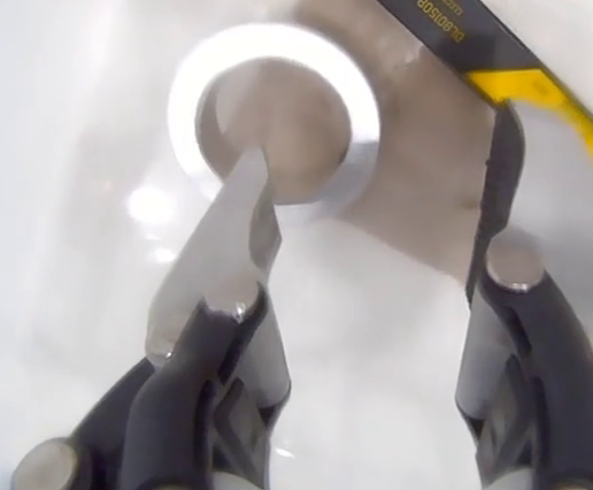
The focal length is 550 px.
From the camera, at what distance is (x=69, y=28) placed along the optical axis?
140 millimetres

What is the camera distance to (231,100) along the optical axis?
0.464 feet

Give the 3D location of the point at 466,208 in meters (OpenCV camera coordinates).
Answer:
(0.046, -0.009, 0.148)

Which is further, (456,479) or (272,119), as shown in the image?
(456,479)

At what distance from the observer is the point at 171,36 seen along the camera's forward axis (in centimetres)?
13.7

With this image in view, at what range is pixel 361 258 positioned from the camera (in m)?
0.16

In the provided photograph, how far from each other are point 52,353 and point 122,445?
12.7 cm

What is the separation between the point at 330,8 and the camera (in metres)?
0.13

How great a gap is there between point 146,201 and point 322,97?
59 mm

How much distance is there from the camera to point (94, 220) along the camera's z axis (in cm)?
16.8

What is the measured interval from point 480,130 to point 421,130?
15 millimetres

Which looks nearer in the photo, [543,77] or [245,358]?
[245,358]

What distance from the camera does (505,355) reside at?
80 millimetres

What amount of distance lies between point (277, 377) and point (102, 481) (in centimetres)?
2.9

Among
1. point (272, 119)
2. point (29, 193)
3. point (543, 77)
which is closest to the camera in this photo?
point (543, 77)

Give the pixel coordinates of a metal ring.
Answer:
(277, 129)

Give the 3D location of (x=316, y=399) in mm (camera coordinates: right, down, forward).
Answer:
(7, 51, 193)

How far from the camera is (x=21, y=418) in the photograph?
0.21 meters
